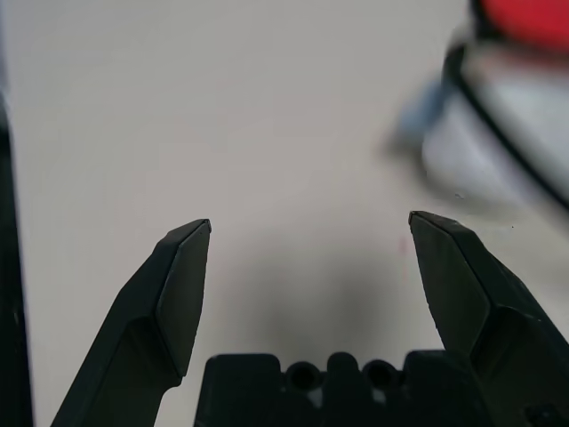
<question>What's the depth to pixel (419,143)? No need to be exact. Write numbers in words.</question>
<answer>Twenty-three centimetres</answer>
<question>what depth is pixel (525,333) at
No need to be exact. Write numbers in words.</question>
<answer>Seven centimetres</answer>
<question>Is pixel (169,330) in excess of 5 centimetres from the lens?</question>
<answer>Yes</answer>
